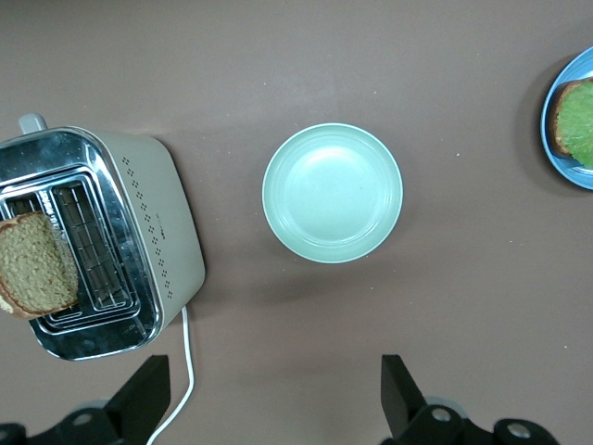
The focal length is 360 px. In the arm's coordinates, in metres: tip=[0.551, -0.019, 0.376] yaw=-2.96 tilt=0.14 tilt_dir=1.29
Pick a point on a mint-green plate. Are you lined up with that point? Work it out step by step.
Mint-green plate: pixel (332, 194)
Spot straight below the gripper: (308, 213)
Error right in the picture ~ 0.035 m
Error up in the picture ~ 0.028 m
Picture right, in the arm's axes = (cos(yaw), sin(yaw)) = (cos(-2.96), sin(-2.96)) = (-0.984, -0.181)
Picture up, in the arm's axes = (-sin(yaw), cos(yaw)) = (0.181, -0.984)
Move = error right * picture right + error up * picture up = 0.035 * (-0.984, -0.181) + 0.028 * (0.181, -0.984) = (-0.029, -0.034) m
Target = tip + move = (0.551, -0.019) + (-0.029, -0.034) = (0.522, -0.053) m
Distance to move = sqrt((-0.029)**2 + (-0.034)**2) = 0.045 m
Lined up (within 0.02 m)? 0.045 >= 0.02, so no
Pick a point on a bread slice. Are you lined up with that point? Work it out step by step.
Bread slice: pixel (38, 268)
Spot straight below the gripper: (308, 213)
Error right in the picture ~ -0.273 m
Error up in the picture ~ -0.021 m
Picture right, in the arm's axes = (cos(yaw), sin(yaw)) = (cos(-2.96), sin(-2.96)) = (-0.984, -0.181)
Picture up, in the arm's axes = (-sin(yaw), cos(yaw)) = (0.181, -0.984)
Move = error right * picture right + error up * picture up = -0.273 * (-0.984, -0.181) + (-0.021) * (0.181, -0.984) = (0.265, 0.070) m
Target = tip + move = (0.551, -0.019) + (0.265, 0.070) = (0.816, 0.051) m
Distance to move = sqrt(0.265**2 + 0.070**2) = 0.274 m
Lined up (within 0.02 m)? 0.274 >= 0.02, so no
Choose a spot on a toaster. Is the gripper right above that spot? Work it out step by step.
Toaster: pixel (107, 189)
Spot straight below the gripper: (308, 213)
Error right in the picture ~ -0.196 m
Error up in the picture ~ 0.058 m
Picture right, in the arm's axes = (cos(yaw), sin(yaw)) = (cos(-2.96), sin(-2.96)) = (-0.984, -0.181)
Picture up, in the arm's axes = (-sin(yaw), cos(yaw)) = (0.181, -0.984)
Move = error right * picture right + error up * picture up = -0.196 * (-0.984, -0.181) + 0.058 * (0.181, -0.984) = (0.203, -0.022) m
Target = tip + move = (0.551, -0.019) + (0.203, -0.022) = (0.754, -0.041) m
Distance to move = sqrt(0.203**2 + (-0.022)**2) = 0.204 m
Lined up (within 0.02 m)? 0.204 >= 0.02, so no
